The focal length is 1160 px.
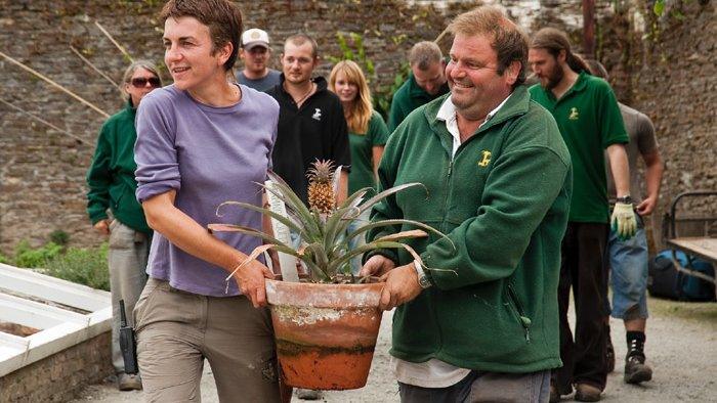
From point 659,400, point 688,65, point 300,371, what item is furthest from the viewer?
point 688,65

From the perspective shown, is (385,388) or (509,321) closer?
(509,321)

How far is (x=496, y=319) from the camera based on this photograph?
337 cm

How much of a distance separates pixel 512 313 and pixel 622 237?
11.5ft

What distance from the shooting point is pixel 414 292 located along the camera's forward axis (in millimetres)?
3316

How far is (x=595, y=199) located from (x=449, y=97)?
9.64ft

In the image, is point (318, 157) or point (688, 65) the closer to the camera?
point (318, 157)

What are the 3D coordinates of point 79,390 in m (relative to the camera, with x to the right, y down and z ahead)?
(-1.61, 1.09, 6.68)

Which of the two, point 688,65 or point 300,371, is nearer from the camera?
point 300,371

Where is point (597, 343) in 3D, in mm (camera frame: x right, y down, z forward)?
(1325, 786, 6418)

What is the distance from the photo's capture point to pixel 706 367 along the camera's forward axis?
25.1 ft

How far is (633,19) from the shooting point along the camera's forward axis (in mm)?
14039

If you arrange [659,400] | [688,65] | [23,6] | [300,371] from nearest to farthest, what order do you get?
1. [300,371]
2. [659,400]
3. [688,65]
4. [23,6]

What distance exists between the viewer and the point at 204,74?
11.3 ft

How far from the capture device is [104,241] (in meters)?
15.2

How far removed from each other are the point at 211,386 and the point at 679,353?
3.41m

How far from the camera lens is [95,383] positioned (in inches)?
274

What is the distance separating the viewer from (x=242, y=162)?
3518mm

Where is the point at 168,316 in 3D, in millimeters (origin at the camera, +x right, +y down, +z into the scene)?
(-573, 348, 3496)

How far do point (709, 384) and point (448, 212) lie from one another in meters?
4.20

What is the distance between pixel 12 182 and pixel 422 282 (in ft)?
41.7

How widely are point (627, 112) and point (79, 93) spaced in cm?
932

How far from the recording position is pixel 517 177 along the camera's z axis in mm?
3320
